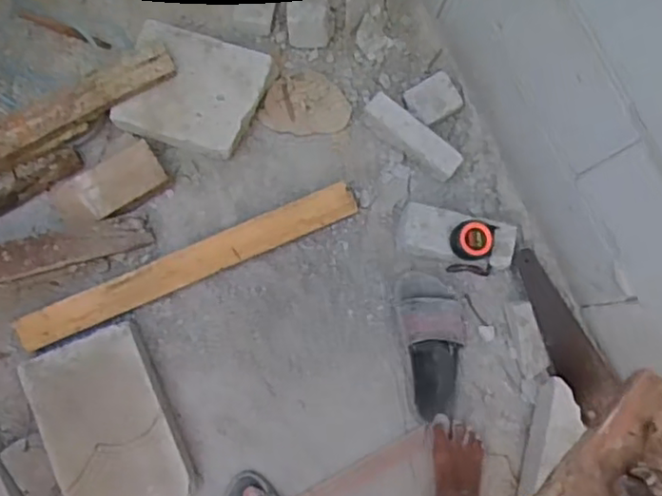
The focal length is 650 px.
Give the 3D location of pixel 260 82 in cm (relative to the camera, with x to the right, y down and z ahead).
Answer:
(-12.9, -30.2, 118.0)

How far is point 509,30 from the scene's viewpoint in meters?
1.017

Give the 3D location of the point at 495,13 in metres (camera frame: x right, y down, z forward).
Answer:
(0.252, -0.362, 1.022)

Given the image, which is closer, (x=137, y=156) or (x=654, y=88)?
(x=654, y=88)

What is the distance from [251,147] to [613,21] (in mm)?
667

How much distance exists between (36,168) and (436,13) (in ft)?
2.691

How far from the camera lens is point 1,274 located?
0.999 metres

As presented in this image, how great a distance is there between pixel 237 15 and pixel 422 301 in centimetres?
67.0

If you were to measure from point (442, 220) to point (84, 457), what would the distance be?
74.4 cm

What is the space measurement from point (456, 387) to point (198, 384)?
47.1cm

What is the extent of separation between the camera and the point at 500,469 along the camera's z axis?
47.10 inches

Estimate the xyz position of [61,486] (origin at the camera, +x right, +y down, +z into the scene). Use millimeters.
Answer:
(-450, 397, 1064)

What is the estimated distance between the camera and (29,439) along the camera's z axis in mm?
1088

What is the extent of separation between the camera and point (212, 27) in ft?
4.234

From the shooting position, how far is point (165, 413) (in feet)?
3.609

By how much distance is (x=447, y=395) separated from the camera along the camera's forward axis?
3.930 ft

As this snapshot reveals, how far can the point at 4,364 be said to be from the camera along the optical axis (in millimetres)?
1160

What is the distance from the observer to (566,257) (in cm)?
117.6

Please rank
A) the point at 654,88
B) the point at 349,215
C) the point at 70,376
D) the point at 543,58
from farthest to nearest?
1. the point at 349,215
2. the point at 70,376
3. the point at 543,58
4. the point at 654,88

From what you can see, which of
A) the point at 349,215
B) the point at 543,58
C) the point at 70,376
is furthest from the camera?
the point at 349,215

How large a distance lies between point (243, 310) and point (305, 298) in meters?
0.117

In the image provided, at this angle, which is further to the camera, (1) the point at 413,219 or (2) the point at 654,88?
(1) the point at 413,219

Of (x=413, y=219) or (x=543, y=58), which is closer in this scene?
(x=543, y=58)
